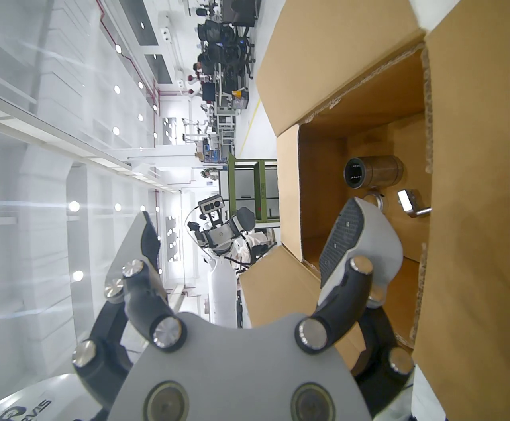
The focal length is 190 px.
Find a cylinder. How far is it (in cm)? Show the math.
Location: (361, 171)
Endpoints: (344, 173), (403, 169)
Size in the image = √((403 − 344)² + (173 − 169)²) = 59 px
Physical size ≈ 8.7 cm
Depth = focal length × physical size / size in the image = 190 × 8.7 / 59 = 28.0 cm
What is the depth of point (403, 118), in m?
0.27
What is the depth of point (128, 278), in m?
0.07
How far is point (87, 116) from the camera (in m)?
3.65
